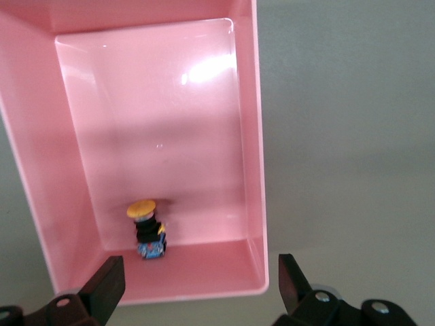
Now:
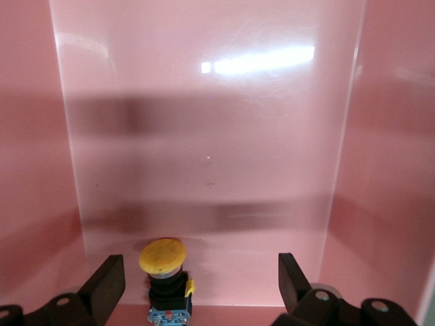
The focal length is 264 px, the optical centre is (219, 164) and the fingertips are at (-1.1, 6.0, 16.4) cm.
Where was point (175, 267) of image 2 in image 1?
[147, 212]
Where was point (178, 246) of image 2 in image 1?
[150, 202]
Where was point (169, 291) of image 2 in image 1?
[148, 229]
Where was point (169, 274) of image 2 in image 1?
[146, 218]
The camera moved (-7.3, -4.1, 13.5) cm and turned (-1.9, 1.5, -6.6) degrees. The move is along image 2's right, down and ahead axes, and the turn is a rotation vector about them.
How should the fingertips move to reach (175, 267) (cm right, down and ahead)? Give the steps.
In image 1: (147, 212)
Lens distortion: small
Corrected for the turn = (147, 212) rotated by (1.9, -1.5, 6.6) degrees = (135, 194)
Disparity in y = 194 − 267 = -73 px
Pixels from centre = 194 − 164 = 30 px
Depth = (focal length × move down − pixels from centre × move ahead) ÷ disparity = (264 × (-4.1) − 30 × 13.5) ÷ (-73) = (-1082.4 − 405) ÷ (-73) = -1487.4 ÷ (-73) = 20.4 cm
Right of the camera = (x − centre x) × depth ÷ focal length = (175 − 219) × 20.4 ÷ 264 = -3.4 cm
Down from the camera = (y − centre y) × depth ÷ focal length = (267 − 164) × 20.4 ÷ 264 = 8.0 cm
Offset = (right, down, depth) − fingertips = (-3.4, 8.0, 20.4) − (-1.1, 6.0, 16.4) = (-2.3, 2.0, 4.0) cm
Between the fingers? no
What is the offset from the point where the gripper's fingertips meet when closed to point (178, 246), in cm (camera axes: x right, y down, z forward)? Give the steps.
In image 1: (150, 202)
Lens distortion: small
Corrected for the turn = (150, 202) rotated by (1.9, -1.5, 6.6) degrees = (139, 185)
Disparity in y = 185 − 246 = -61 px
Pixels from centre = 185 − 164 = 21 px
Depth = (focal length × move down − pixels from centre × move ahead) ÷ disparity = (264 × (-4.1) − 21 × 13.5) ÷ (-61) = (-1082.4 − 283.5) ÷ (-61) = -1365.9 ÷ (-61) = 22.4 cm
Right of the camera = (x − centre x) × depth ÷ focal length = (178 − 219) × 22.4 ÷ 264 = -3.5 cm
Down from the camera = (y − centre y) × depth ÷ focal length = (246 − 164) × 22.4 ÷ 264 = 7.0 cm
Offset = (right, down, depth) − fingertips = (-3.5, 7.0, 22.4) − (-1.1, 6.0, 16.4) = (-2.4, 1.0, 6.0) cm
Between the fingers? no
